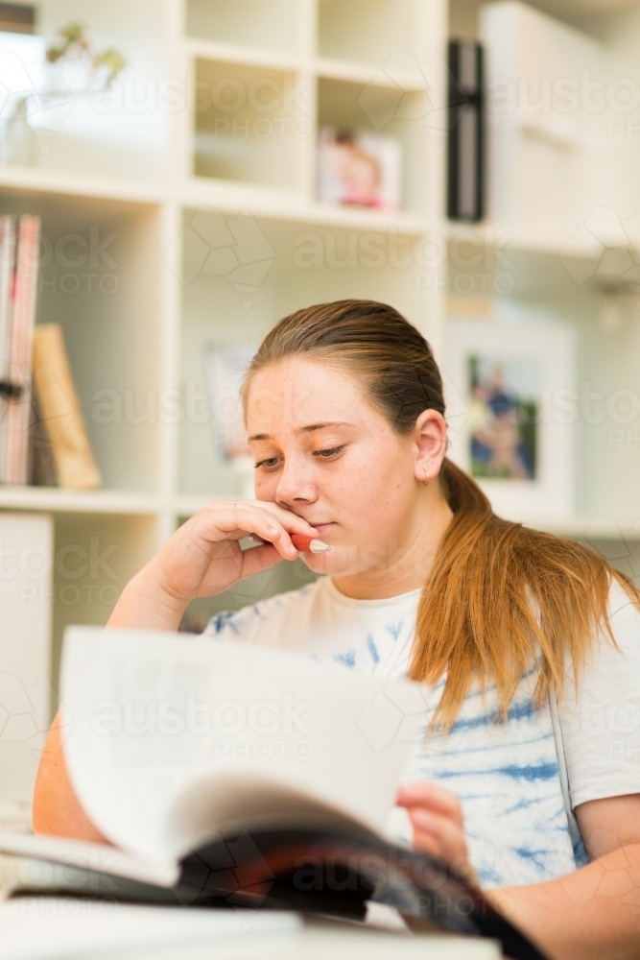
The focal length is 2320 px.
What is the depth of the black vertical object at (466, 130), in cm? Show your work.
Endpoints: (466, 40), (465, 220)
Real size ≈ 23.0 cm
Size in pixels = √((466 − 465)² + (220 − 40)²) = 180 px
Distance from the camera = focal length × real size ÷ size in pixels = 2320 × 23.0 ÷ 180 = 296.4 cm
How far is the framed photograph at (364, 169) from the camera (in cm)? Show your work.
Endpoints: (358, 131), (358, 207)
Real size ≈ 9.7 cm
Size in pixels = 207 − 131 = 76 px
Distance from the camera = focal length × real size ÷ size in pixels = 2320 × 9.7 ÷ 76 = 296.1 cm
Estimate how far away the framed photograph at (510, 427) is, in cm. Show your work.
Endpoints: (508, 305), (507, 518)
Real size ≈ 28.1 cm
Size in pixels = √((508 − 507)² + (518 − 305)²) = 213 px
Distance from the camera = focal length × real size ÷ size in pixels = 2320 × 28.1 ÷ 213 = 306.1 cm
